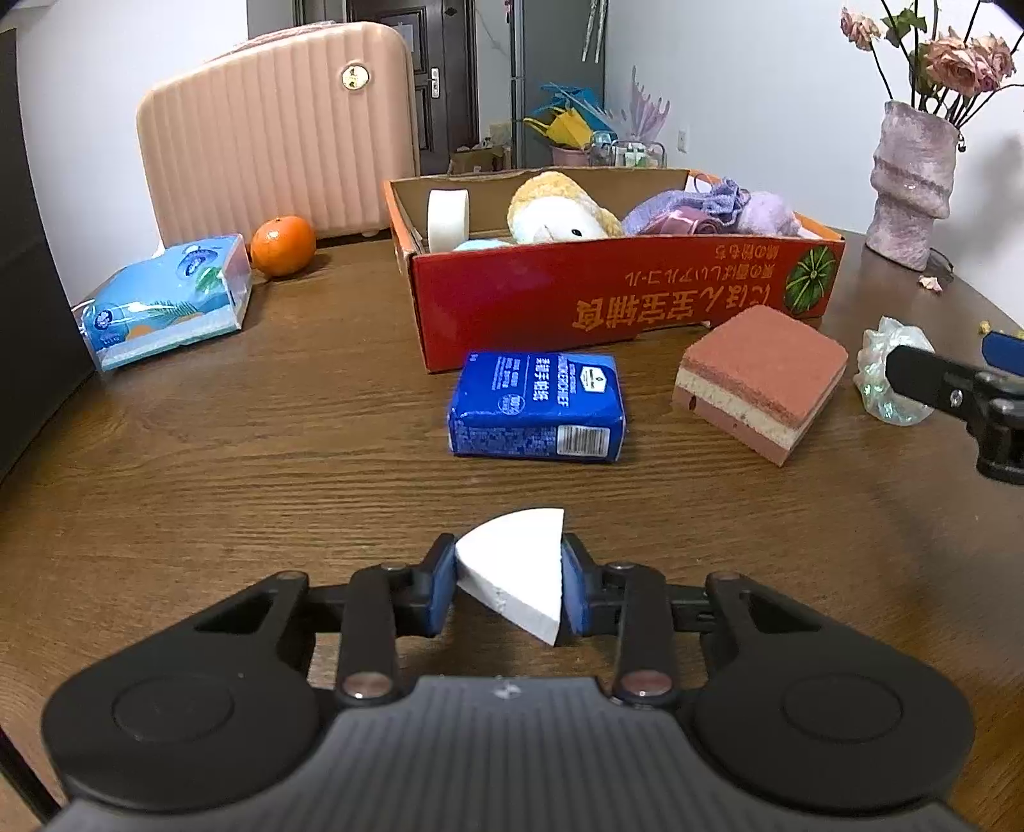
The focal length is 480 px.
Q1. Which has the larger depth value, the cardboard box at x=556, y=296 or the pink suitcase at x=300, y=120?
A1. pink suitcase

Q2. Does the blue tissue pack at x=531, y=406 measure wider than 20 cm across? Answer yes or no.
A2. No.

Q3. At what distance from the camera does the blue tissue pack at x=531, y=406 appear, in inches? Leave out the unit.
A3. 7.9

